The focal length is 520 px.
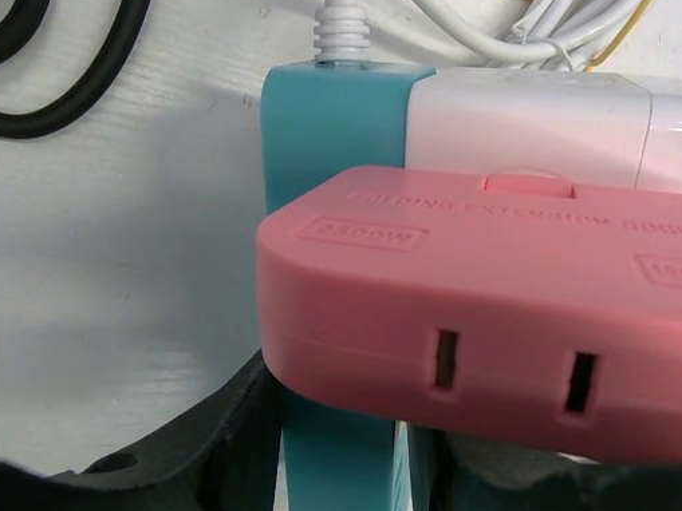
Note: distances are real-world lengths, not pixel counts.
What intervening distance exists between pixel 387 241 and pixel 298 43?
0.14m

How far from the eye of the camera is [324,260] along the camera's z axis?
0.07 m

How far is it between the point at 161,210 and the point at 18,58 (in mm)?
56

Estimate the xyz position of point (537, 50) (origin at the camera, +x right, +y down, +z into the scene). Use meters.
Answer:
(0.089, -0.093, 0.230)

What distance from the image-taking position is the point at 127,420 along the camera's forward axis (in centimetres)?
18.2

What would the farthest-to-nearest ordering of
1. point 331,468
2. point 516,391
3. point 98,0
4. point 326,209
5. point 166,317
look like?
point 166,317 > point 98,0 > point 331,468 > point 326,209 > point 516,391

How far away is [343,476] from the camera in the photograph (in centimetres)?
13.2

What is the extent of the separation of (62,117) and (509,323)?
144 millimetres

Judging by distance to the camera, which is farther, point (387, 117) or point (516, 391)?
point (387, 117)

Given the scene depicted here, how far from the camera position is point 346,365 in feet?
0.23

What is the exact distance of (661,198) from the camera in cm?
8.5

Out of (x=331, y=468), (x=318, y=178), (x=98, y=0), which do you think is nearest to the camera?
(x=318, y=178)

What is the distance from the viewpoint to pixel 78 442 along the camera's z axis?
176 mm

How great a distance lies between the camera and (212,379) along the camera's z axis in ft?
0.64

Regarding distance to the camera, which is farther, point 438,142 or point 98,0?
point 98,0

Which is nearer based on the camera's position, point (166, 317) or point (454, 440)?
point (454, 440)

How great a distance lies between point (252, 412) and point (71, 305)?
0.10m

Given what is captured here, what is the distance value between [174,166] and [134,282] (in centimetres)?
4.1

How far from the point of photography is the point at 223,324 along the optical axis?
192 mm

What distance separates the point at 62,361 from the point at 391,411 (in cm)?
13.9

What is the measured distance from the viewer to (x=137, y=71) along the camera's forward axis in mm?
166

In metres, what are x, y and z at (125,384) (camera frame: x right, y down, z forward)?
(-0.072, 0.044, 0.180)

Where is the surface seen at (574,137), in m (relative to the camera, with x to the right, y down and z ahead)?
(0.042, -0.021, 0.091)
